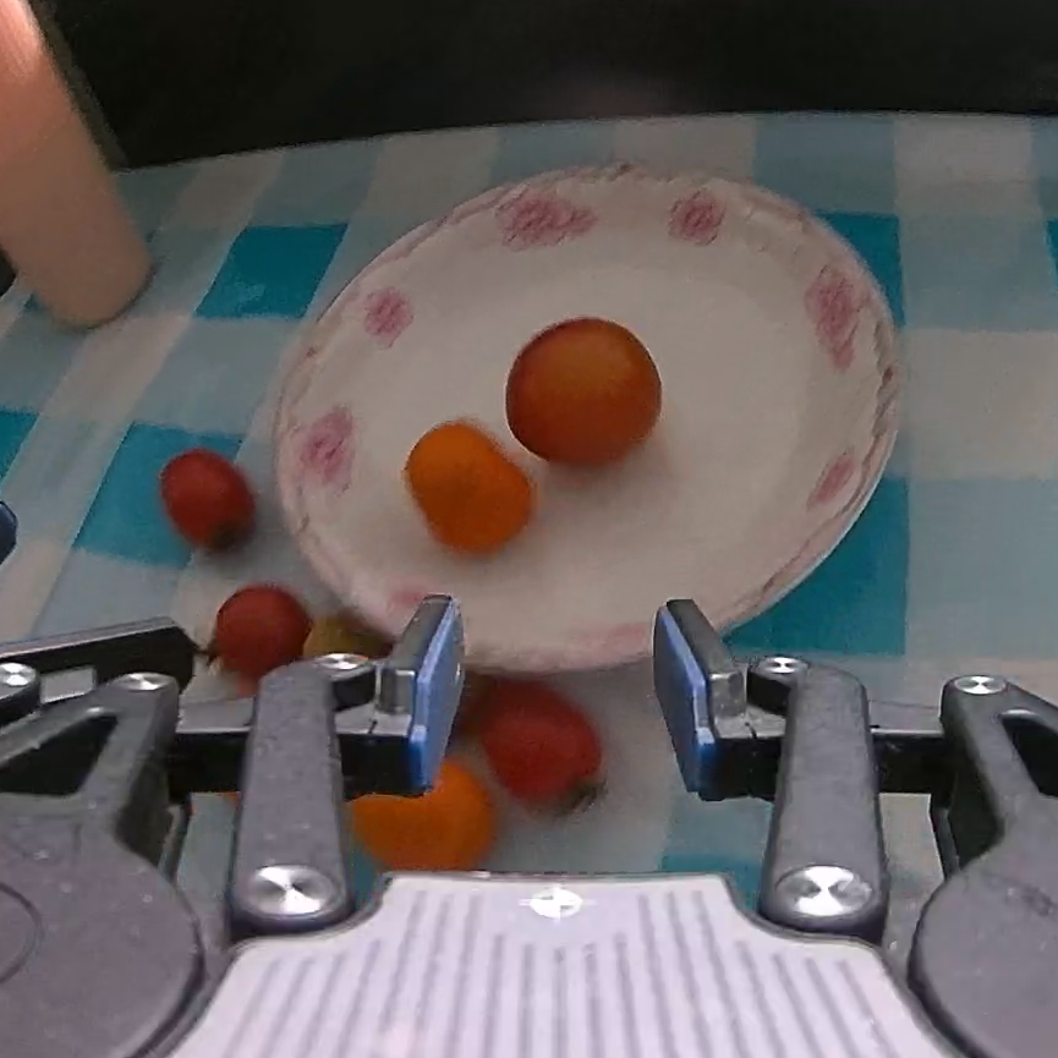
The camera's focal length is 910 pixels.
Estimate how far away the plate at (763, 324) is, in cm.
25.9
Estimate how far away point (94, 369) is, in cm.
35.8
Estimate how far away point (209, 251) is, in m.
0.39
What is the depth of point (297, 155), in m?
0.42
